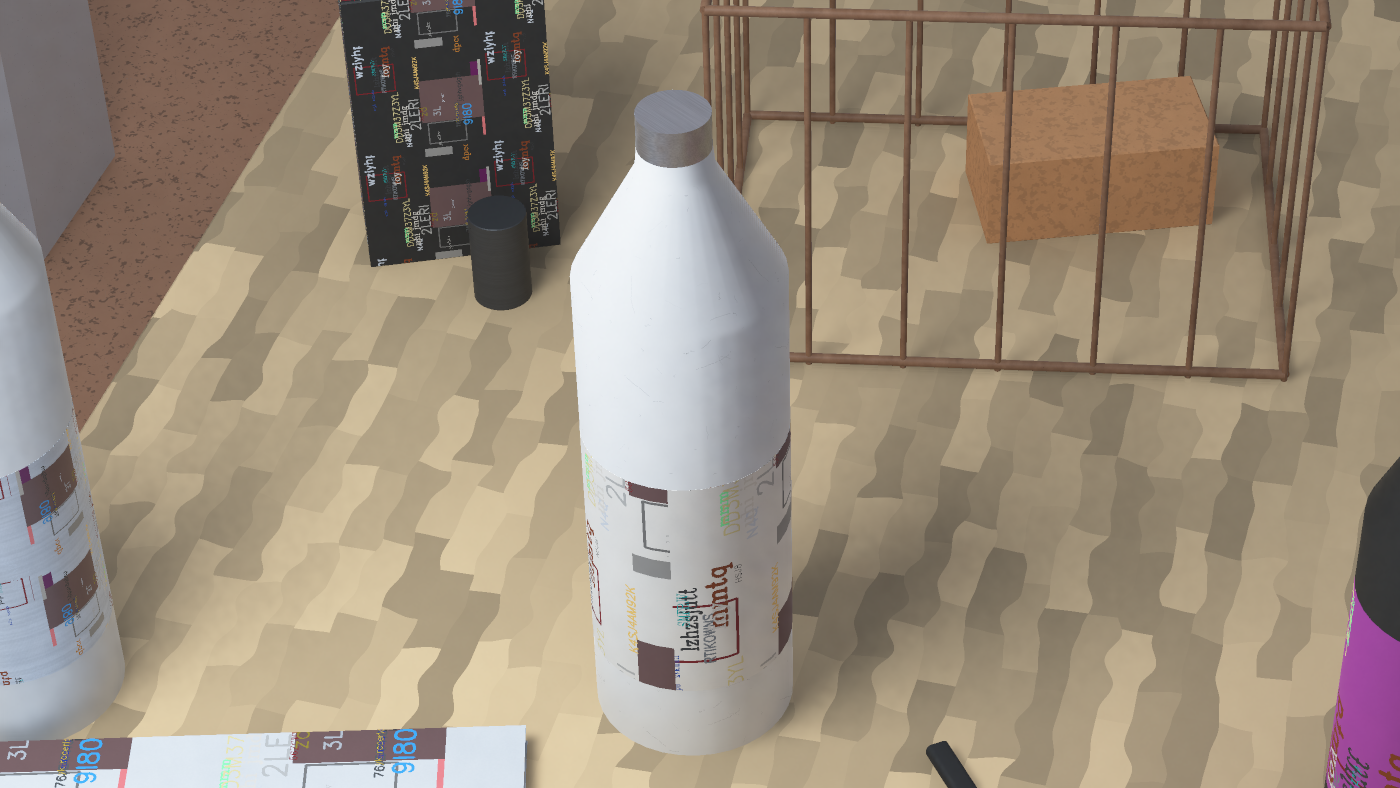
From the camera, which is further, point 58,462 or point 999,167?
point 999,167

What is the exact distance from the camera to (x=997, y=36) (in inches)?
71.14

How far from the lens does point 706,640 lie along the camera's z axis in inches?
52.44

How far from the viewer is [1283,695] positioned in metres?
1.40

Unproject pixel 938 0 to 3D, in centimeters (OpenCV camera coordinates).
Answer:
(13.9, -23.0, 183.8)

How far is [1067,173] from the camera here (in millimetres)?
1631

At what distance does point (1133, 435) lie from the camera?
1534mm

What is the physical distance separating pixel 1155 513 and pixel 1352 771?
0.811ft

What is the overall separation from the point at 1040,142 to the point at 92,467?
512 mm

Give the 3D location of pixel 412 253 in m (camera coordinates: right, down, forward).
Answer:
(-0.151, -0.074, 1.652)

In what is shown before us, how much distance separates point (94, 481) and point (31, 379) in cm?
25.2

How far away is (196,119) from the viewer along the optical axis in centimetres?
292.8

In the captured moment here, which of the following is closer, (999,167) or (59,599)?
(59,599)

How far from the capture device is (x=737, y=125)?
5.531 ft

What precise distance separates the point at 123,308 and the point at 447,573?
4.284 ft

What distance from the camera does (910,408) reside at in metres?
1.55

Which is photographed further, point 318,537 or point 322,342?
point 322,342
